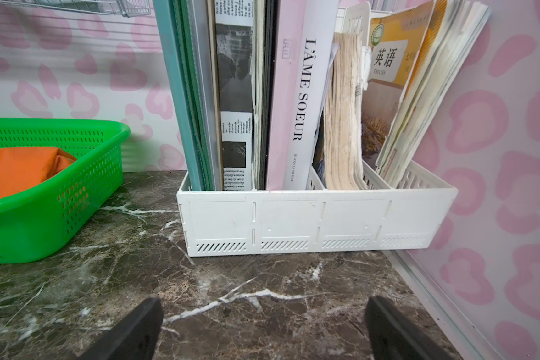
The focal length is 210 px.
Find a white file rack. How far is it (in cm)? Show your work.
Position in the image: (316, 219)
Endpoints: (180, 215), (451, 203)
Size in the image = √((451 - 180)² + (215 - 203)²) = 271 px
Actual size ≈ 32.5 cm
Depth = focal length · actual size / size in the image = 210 · 32.5 / 271 = 25.2 cm
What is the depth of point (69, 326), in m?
0.199
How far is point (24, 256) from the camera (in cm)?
24.1
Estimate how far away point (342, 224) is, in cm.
26.1
